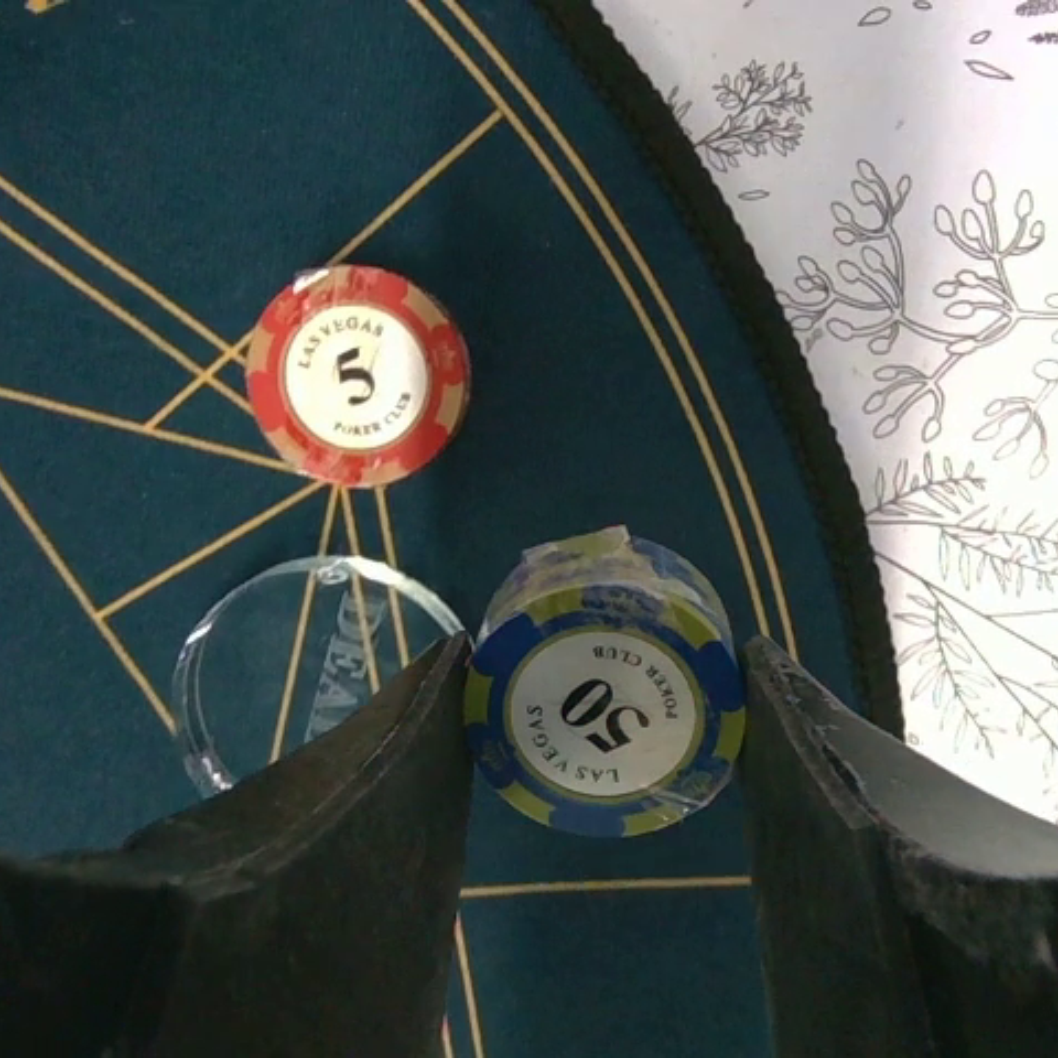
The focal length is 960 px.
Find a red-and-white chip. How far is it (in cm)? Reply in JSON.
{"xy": [358, 369], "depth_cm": 17.4}
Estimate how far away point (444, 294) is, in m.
0.184
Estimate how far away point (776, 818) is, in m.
0.112
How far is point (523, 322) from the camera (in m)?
0.185
